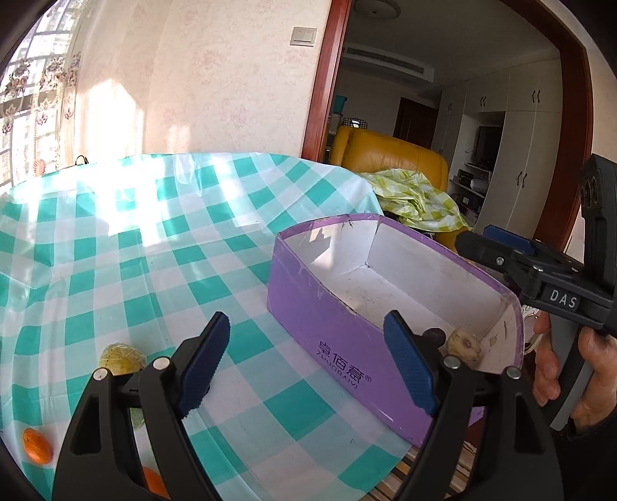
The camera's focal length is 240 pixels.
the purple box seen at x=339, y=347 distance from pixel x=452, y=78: 4.33 metres
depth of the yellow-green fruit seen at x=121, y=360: 0.16 metres
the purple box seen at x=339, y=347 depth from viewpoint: 0.22 metres
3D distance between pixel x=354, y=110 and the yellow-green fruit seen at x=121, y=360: 4.94 metres
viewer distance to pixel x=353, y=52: 3.03 metres
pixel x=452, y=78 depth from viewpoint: 2.48 metres
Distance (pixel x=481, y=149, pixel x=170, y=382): 3.47 metres
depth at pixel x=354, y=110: 3.98 metres
